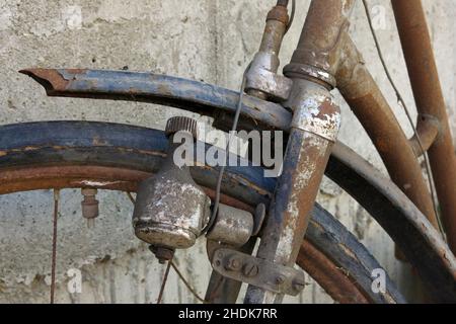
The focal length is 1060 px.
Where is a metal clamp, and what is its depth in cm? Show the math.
Pixel: (258, 271)
Edges: (213, 258), (304, 286)
Size in the image = √((304 − 213)² + (286 − 258)²) = 95 px
True size ≈ 6.2 cm
Depth = focal length × true size / size in the image = 1060 × 6.2 / 95 = 69.2 cm
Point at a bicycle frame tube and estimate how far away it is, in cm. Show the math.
Pixel: (383, 128)
Edges: (343, 36), (436, 227)
Size in the image = √((436 − 343)² + (227 − 36)²) = 212 px
True size ≈ 16.7 cm
Depth = focal length × true size / size in the image = 1060 × 16.7 / 212 = 83.5 cm
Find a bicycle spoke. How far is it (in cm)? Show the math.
Pixel: (54, 244)
Edges: (52, 303), (57, 189)
Size in the image = √((57 − 52)² + (303 − 189)²) = 114 px
True size ≈ 7.8 cm
Depth = focal length × true size / size in the image = 1060 × 7.8 / 114 = 72.5 cm
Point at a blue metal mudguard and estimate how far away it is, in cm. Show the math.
Pixel: (156, 91)
Edges: (20, 71), (290, 113)
Size in the image = √((290 − 20)² + (113 − 71)²) = 273 px
True size ≈ 17.8 cm
Depth = focal length × true size / size in the image = 1060 × 17.8 / 273 = 69.1 cm
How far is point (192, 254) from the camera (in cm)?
107.1
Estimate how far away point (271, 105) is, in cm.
71.8
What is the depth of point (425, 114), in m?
0.935
